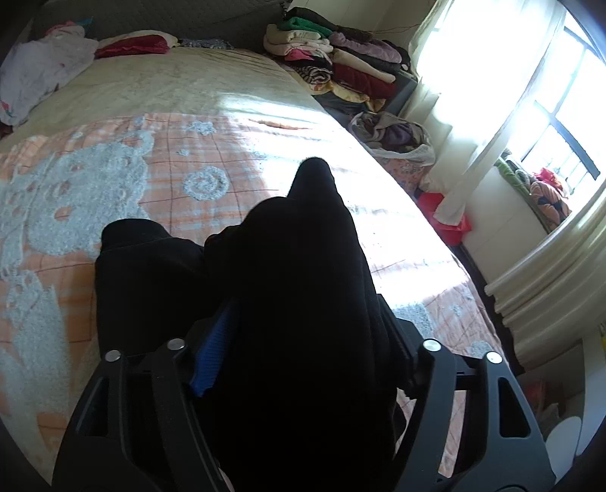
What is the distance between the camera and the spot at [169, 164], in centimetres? The camera is 27 cm from the spot at [169, 164].
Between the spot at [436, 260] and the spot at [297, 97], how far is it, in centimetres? My estimate is 62 cm.
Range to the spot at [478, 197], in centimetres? 114 cm or so.
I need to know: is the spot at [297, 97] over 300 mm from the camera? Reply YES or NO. YES.
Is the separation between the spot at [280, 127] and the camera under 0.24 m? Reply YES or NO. NO.
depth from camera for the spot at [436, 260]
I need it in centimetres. The camera is 35 cm from the spot at [436, 260].
